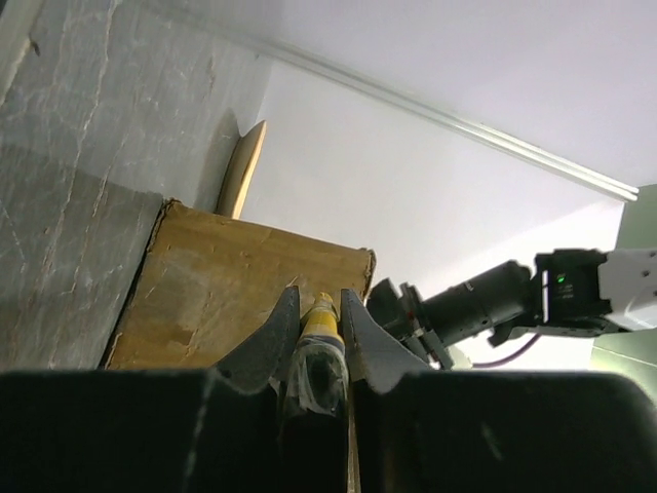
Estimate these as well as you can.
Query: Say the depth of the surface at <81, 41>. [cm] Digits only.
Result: 9.9
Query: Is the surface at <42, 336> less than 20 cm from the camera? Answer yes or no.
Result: Yes.
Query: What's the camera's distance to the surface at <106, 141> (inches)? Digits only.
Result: 5.2
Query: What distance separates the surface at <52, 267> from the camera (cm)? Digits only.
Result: 12.2
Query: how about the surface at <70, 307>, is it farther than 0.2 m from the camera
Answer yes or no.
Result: No.
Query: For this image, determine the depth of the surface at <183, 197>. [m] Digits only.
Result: 0.297
